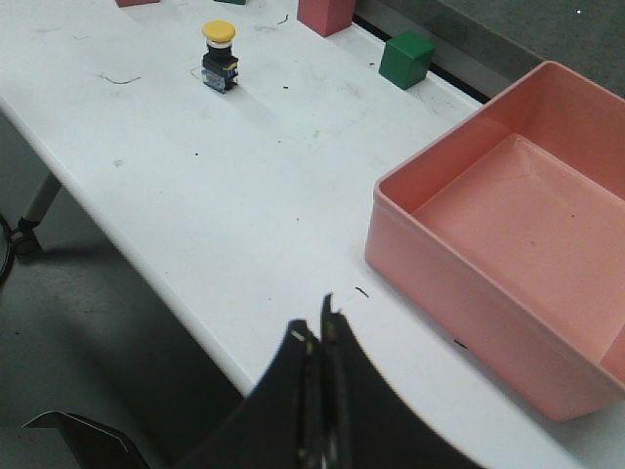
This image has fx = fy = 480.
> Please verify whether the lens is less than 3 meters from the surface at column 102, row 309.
yes
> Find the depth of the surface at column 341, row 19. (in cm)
Estimated at 70.3 centimeters.
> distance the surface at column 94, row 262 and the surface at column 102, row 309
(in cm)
approx 14.4 centimeters
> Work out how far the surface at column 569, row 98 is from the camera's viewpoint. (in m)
I'd estimate 0.543 meters.
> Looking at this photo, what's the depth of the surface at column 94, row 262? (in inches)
49.7 inches from the camera.
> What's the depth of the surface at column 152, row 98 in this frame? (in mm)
Around 578 millimeters.
